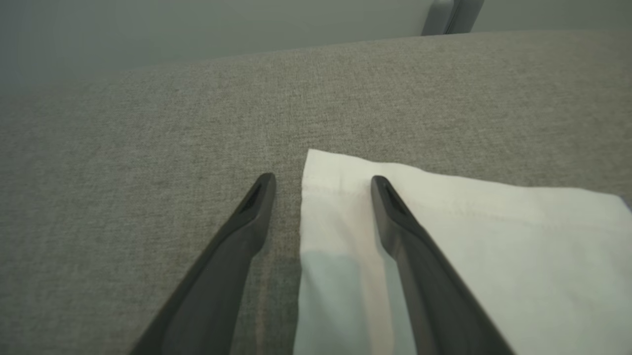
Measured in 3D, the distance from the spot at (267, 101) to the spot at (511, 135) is 148 millimetres.
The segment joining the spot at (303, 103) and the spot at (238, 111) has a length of 40 millimetres.
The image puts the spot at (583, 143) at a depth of 138 millimetres.
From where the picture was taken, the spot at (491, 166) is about 131 millimetres away.
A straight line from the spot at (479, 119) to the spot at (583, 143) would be 65 millimetres long.
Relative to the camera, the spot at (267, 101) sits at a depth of 151 millimetres.
